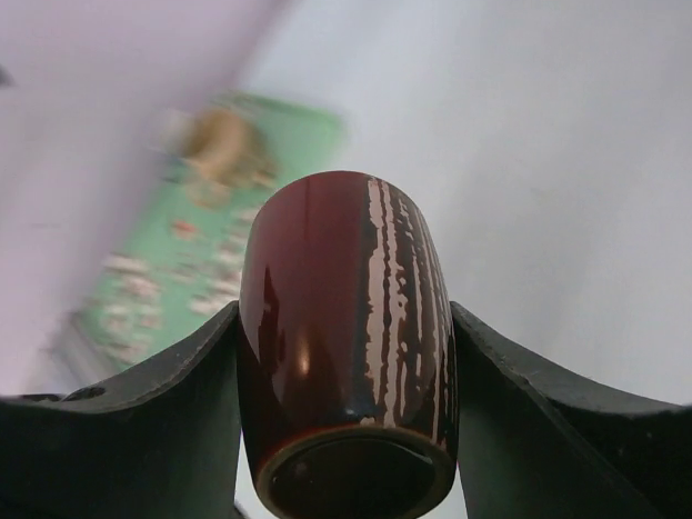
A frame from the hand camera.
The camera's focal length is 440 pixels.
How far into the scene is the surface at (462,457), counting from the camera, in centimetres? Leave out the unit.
11.6
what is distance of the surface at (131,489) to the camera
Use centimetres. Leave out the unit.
6.7
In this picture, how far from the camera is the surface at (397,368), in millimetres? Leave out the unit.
91
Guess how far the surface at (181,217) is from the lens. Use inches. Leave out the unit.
26.2
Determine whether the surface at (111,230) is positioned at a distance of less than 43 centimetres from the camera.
no
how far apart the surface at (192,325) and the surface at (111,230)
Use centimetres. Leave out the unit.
31.0
